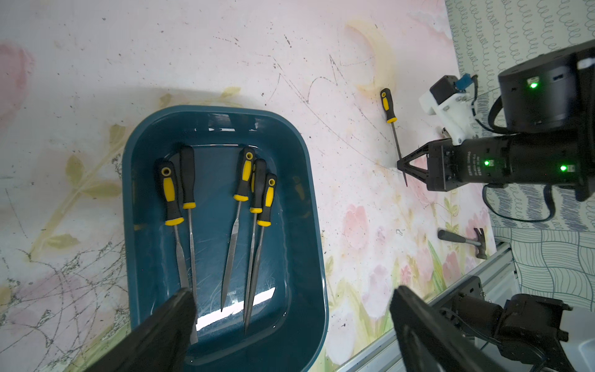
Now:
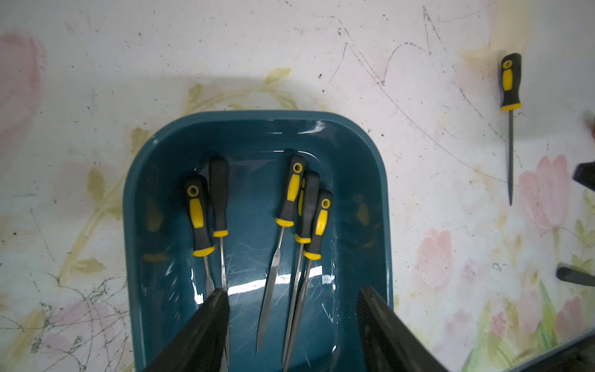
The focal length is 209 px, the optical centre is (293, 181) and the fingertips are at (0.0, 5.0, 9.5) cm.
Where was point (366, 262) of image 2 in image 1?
[305, 230]
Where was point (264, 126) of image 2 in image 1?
[223, 121]
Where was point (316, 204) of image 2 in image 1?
[264, 182]
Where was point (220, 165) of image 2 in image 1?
[188, 151]
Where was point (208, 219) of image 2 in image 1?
[178, 196]
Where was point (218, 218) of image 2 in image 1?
[187, 193]
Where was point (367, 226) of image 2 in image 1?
[303, 201]
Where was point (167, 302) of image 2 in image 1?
[144, 265]
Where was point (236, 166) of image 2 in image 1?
[200, 155]
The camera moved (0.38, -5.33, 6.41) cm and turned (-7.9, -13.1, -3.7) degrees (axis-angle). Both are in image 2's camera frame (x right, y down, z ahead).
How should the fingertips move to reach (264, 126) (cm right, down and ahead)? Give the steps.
In image 1: (223, 121)
Lens distortion: small
Corrected for the turn = (223, 121) rotated by (7.9, 13.1, 3.7) degrees = (276, 89)
Disparity in y = 89 - 126 = -37 px
Pixels from centre = 89 - 181 = -92 px
Depth = (focal length * move down - pixels from centre * move ahead) / disparity = (209 * (-5.33) - (-92) * 6.41) / (-37) = (-1113.97 - (-589.72)) / (-37) = -524.25 / (-37) = 14.2 cm
Right of the camera: about -1.9 cm
Down from the camera: about -3.5 cm
From the fingertips = (right, down, depth) - fingertips = (-1.9, -3.5, 14.2) - (0.0, 5.0, 9.5) = (-1.9, -8.5, 4.7) cm
Is that point where the fingertips would close? no
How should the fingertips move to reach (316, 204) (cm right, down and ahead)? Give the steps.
In image 1: (264, 182)
Lens distortion: small
Corrected for the turn = (264, 182) rotated by (7.9, 13.1, 3.7) degrees = (313, 153)
Disparity in y = 153 - 204 = -51 px
Pixels from centre = 153 - 181 = -28 px
Depth = (focal length * move down - pixels from centre * move ahead) / disparity = (209 * (-5.33) - (-28) * 6.41) / (-51) = (-1113.97 - (-179.48)) / (-51) = -934.49 / (-51) = 18.3 cm
Right of the camera = (x - centre x) * depth / focal length = (316 - 293) * 18.3 / 209 = 2.0 cm
Down from the camera = (y - centre y) * depth / focal length = (204 - 181) * 18.3 / 209 = 2.0 cm
From the fingertips = (right, down, depth) - fingertips = (2.0, 2.0, 18.3) - (0.0, 5.0, 9.5) = (2.0, -3.0, 8.8) cm
Is that point where the fingertips would close? no
